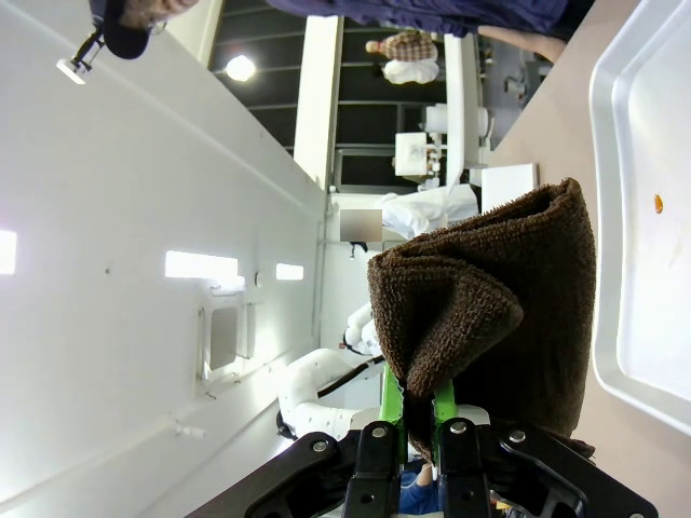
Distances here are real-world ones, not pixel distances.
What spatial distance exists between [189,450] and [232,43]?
601.2 cm

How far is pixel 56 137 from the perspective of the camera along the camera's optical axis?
143.9cm

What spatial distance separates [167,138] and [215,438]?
2.397 meters

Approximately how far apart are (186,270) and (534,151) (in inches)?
98.09

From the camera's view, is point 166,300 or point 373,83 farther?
point 373,83

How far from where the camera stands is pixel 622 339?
1.096 feet

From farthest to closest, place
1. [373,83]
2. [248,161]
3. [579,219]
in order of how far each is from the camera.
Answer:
[373,83], [248,161], [579,219]

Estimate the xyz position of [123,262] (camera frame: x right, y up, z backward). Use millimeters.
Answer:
(-1230, 47, -2018)

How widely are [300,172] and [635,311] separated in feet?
16.533

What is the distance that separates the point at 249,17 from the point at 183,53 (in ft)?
14.173

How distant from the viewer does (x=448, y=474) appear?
0.258ft

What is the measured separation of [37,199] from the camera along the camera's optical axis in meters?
1.378

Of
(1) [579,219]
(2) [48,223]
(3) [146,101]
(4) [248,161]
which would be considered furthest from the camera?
(4) [248,161]

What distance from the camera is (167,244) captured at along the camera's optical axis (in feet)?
8.014

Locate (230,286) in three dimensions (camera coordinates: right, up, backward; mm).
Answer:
(-951, -135, -3346)

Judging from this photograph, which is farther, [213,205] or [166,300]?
[213,205]

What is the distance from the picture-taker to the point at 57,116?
1.415 m

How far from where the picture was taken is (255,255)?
3813mm

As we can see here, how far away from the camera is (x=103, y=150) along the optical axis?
1.775 m

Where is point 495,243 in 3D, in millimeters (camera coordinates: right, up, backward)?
(47, 8, -113)

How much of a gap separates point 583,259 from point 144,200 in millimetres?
2453

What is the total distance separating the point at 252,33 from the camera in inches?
222.12

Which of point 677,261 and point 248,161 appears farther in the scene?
point 248,161
